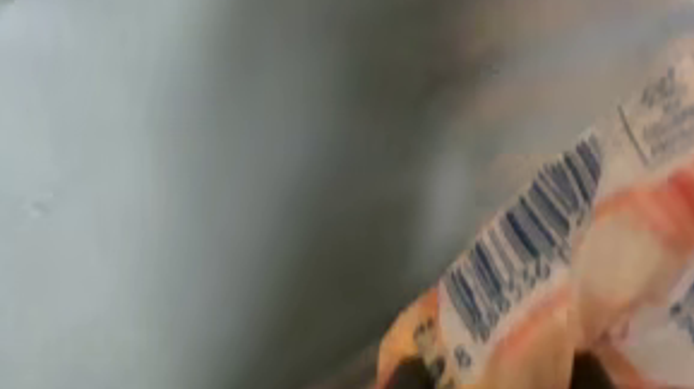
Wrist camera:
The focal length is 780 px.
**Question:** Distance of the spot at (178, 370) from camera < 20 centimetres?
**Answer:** No

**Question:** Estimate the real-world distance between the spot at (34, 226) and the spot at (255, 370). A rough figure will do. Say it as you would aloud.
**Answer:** Eleven centimetres

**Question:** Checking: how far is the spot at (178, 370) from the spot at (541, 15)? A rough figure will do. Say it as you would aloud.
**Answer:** Twenty-one centimetres

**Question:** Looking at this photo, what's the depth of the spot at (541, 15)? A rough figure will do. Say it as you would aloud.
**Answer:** Thirty-two centimetres

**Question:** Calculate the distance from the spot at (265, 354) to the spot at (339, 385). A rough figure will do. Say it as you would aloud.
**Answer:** Four centimetres

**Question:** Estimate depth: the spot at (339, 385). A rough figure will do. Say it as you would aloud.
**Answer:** Thirty-seven centimetres

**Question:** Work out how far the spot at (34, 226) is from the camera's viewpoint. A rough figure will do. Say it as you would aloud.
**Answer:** Thirty-two centimetres

